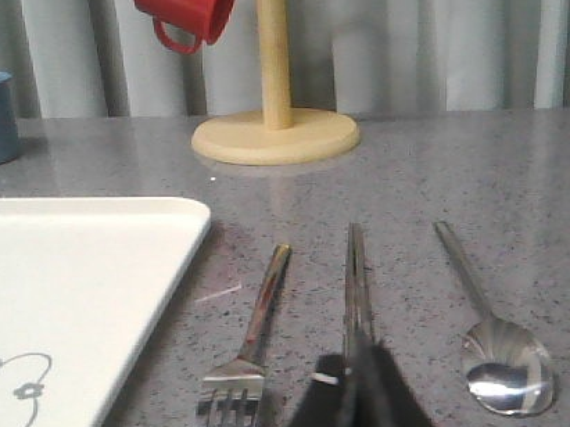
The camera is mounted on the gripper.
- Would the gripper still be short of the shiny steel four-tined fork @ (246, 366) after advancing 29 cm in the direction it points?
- no
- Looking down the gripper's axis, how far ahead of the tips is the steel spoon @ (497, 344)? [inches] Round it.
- Only counting the approach direction, the steel spoon @ (497, 344) is forward of the fingertip plane by 6 in.
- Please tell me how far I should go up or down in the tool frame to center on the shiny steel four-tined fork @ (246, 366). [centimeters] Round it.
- For the arm to point straight at the shiny steel four-tined fork @ (246, 366), its up/down shift in the gripper's own frame is 8 cm down.
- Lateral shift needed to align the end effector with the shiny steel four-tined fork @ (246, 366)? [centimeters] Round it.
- Measured left/right from the fingertips, the shiny steel four-tined fork @ (246, 366) sits 4 cm to the left.
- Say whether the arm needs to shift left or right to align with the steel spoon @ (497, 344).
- The lateral correction needed for the steel spoon @ (497, 344) is to the right.
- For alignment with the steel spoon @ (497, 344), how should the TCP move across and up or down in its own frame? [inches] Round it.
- The sideways and vertical offset from the gripper's axis to the steel spoon @ (497, 344) is 2 in to the right and 3 in down.
